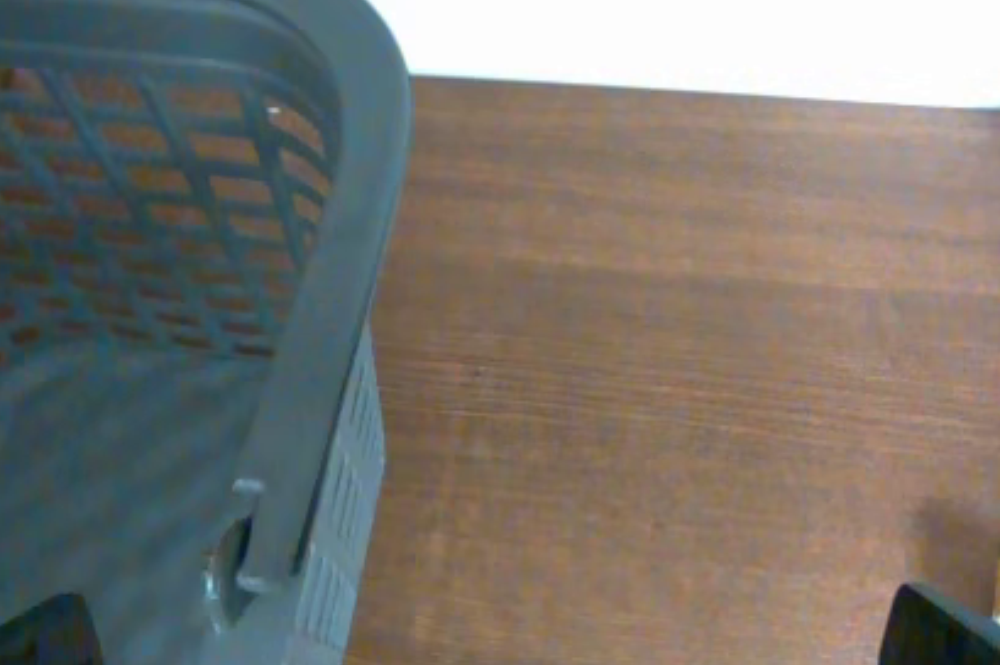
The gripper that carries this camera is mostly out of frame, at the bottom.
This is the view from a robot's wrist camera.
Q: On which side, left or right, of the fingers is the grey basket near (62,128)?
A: Left.
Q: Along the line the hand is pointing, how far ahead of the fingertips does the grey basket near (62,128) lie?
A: I'd say 24 centimetres.
